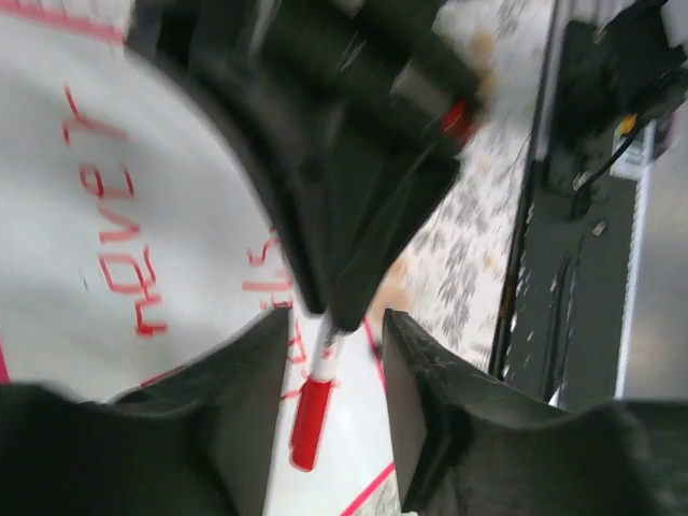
Lateral offset, tool tip to the red lettering @ (94,185) (cm)? No need to be exact.
left by 13
How far forward is the red lettering @ (94,185), measured from the fingertips along where the gripper points (cm)? No need to be exact.
11
